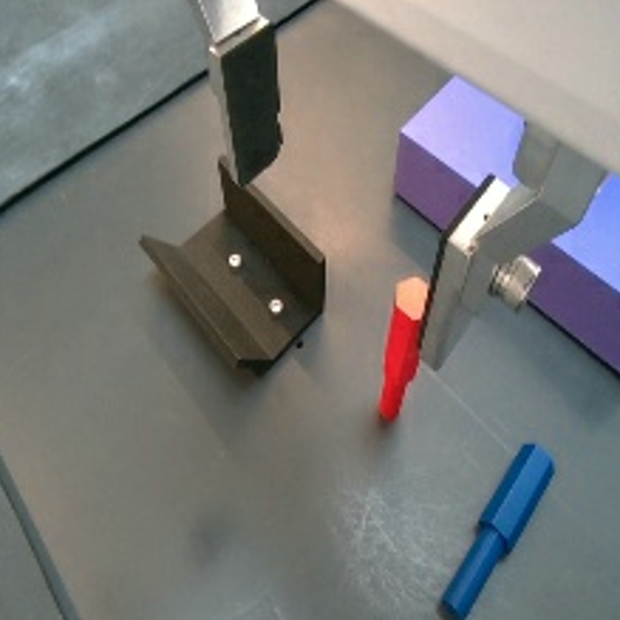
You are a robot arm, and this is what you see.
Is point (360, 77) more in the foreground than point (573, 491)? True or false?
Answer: False.
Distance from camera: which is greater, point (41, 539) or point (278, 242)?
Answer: Point (278, 242).
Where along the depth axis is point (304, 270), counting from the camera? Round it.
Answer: ~34 cm.
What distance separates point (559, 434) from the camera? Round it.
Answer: ~31 cm.
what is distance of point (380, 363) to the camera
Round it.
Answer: ~33 cm.
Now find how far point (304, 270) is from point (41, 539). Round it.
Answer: ~22 cm.
